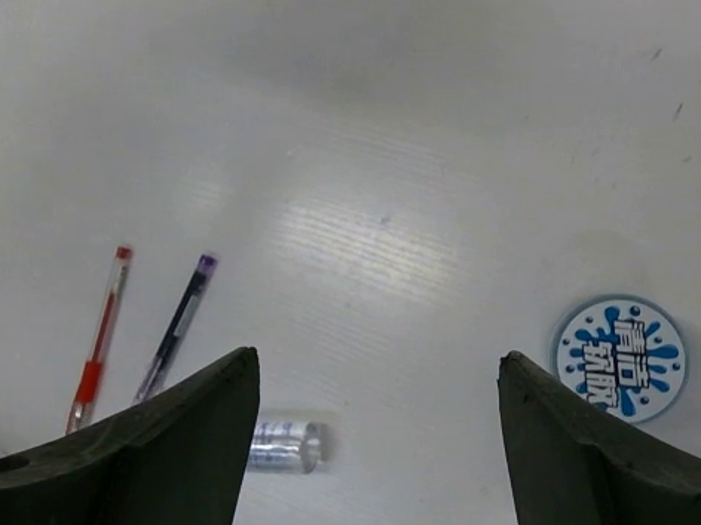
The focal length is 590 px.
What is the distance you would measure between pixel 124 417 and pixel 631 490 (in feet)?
0.26

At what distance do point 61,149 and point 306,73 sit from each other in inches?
7.73

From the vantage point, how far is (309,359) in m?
0.38

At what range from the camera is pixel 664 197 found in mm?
325

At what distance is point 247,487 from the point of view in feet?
1.27

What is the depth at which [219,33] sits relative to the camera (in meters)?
0.42

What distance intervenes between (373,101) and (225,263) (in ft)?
0.48

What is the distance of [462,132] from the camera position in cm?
36.4

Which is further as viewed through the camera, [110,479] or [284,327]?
[284,327]

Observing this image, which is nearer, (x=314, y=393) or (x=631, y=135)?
(x=631, y=135)

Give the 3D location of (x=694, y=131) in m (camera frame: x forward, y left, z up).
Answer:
(0.323, -0.199, 0.076)

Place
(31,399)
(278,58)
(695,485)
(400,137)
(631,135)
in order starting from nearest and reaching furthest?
(695,485) → (631,135) → (400,137) → (278,58) → (31,399)

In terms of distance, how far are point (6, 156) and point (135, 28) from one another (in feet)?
0.46

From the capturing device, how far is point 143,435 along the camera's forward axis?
91mm

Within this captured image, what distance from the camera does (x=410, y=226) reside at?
36.8 centimetres

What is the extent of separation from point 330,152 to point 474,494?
0.772ft

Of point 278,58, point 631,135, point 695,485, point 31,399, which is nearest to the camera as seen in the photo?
point 695,485

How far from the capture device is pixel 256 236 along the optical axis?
39.9 centimetres

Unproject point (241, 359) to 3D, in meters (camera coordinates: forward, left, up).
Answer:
(0.138, 0.025, -0.023)

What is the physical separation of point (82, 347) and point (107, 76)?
0.651ft

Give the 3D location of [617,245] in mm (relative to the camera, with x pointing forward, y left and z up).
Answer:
(331, -157, 10)

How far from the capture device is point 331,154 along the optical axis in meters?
0.39

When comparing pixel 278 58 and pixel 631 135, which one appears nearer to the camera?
pixel 631 135
